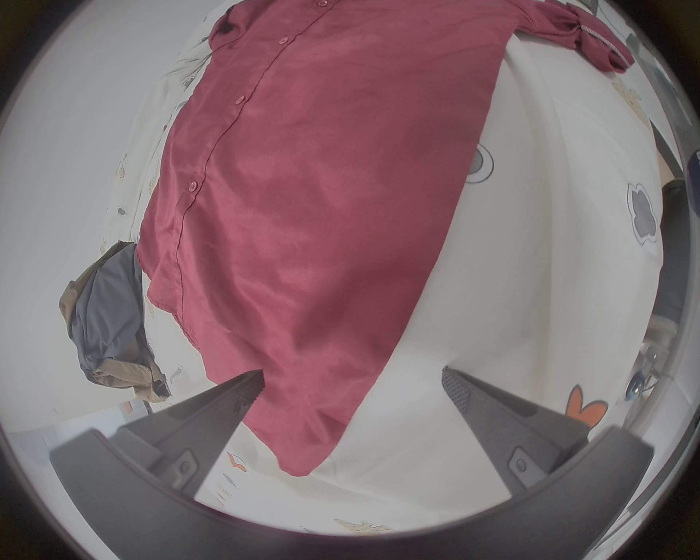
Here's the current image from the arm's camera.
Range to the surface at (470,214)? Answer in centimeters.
The camera is 7.8 centimeters from the surface at (470,214).
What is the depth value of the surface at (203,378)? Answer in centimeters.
That's 18.2 centimeters.
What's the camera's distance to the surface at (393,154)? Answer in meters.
0.084 meters from the camera.
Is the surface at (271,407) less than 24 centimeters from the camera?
Yes.
